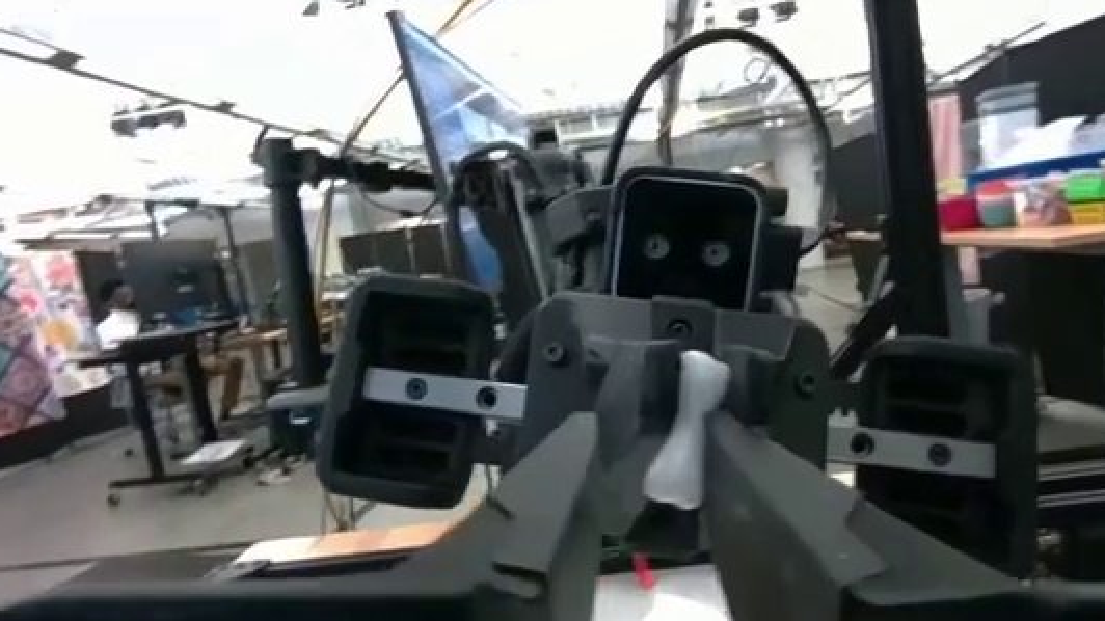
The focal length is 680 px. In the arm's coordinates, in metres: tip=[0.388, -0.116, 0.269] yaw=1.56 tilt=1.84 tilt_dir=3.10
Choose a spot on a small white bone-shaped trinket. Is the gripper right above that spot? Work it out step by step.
Small white bone-shaped trinket: pixel (688, 428)
Where the gripper would land: (654, 443)
Offset right in the picture: about 0.006 m
Offset up in the picture: about 0.000 m
Picture right, in the arm's axes = (cos(yaw), sin(yaw)) = (cos(1.56), sin(1.56)) = (0.011, 1.000)
Picture up, in the arm's axes = (-sin(yaw), cos(yaw)) = (-1.000, 0.011)
Move = offset right * picture right + offset up * picture up = 0.006 * (0.011, 1.000) + 0.000 * (-1.000, 0.011) = (0.000, 0.006) m
Target = tip + move = (0.388, -0.116) + (0.000, 0.006) = (0.388, -0.110) m
Distance to move = sqrt(0.000^2 + 0.006^2) = 0.006 m
Lined up (within 0.02 m)? 0.006 < 0.02, so yes
